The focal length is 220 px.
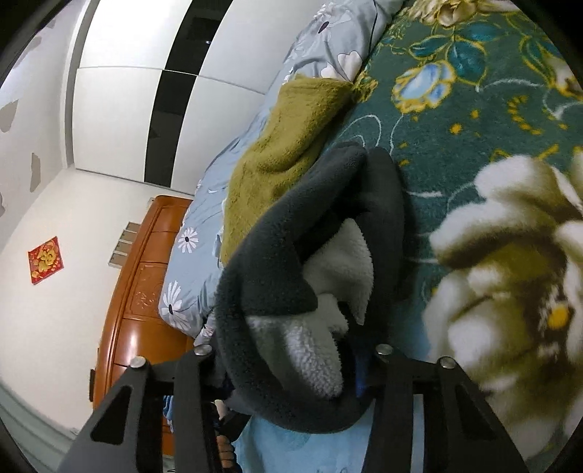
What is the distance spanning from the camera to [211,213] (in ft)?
3.52

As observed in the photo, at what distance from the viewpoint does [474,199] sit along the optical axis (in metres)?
0.09

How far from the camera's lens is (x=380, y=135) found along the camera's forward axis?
0.622ft

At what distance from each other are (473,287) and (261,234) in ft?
0.36

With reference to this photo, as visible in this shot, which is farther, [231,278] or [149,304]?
[149,304]

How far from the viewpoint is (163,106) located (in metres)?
1.25

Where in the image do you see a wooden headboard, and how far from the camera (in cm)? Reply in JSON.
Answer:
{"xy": [139, 302], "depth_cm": 101.2}

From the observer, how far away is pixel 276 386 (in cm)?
7.2

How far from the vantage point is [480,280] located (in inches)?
3.29

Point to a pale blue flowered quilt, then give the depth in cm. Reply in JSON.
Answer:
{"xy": [204, 233], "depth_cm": 102.3}

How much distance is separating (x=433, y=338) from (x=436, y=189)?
9.5cm

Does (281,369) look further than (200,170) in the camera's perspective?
No

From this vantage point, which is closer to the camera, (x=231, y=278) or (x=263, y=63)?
(x=231, y=278)

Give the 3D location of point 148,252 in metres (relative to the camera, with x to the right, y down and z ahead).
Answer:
(-0.919, 0.012, 1.235)

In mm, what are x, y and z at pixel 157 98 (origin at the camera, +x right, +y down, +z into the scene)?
(-1018, -1163, 1189)

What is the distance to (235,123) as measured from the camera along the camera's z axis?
4.824 feet

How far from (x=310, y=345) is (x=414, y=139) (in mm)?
170

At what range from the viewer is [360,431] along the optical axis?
12.5 cm

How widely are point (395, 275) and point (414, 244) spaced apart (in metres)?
0.03
